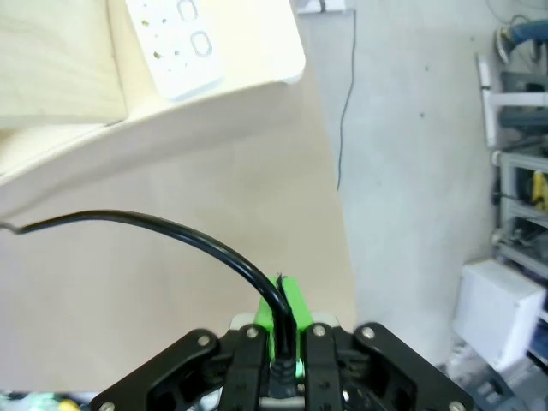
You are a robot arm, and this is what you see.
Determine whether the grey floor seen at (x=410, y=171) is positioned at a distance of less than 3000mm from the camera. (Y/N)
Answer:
Y
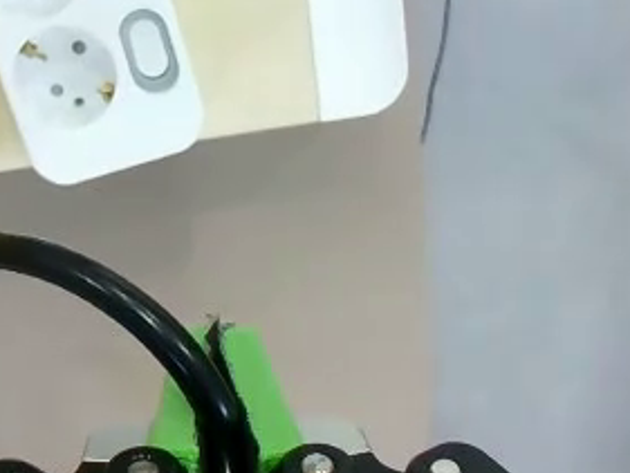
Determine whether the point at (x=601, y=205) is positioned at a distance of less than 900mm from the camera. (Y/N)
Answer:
N
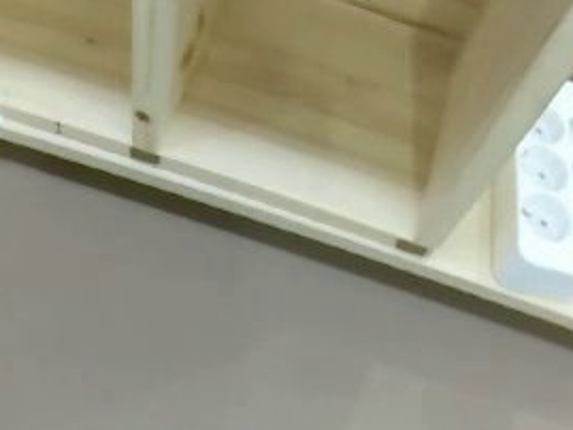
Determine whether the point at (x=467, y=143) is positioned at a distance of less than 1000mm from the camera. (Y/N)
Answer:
Y
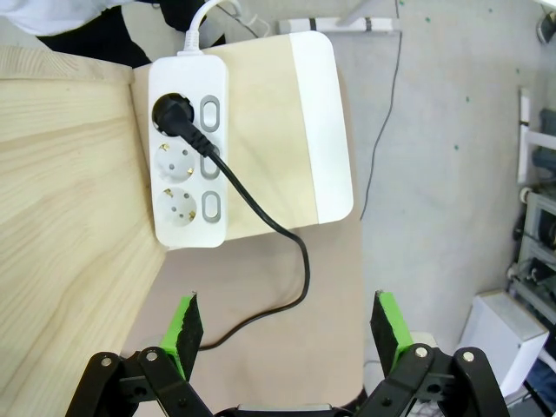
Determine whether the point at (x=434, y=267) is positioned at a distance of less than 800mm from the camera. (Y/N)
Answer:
N
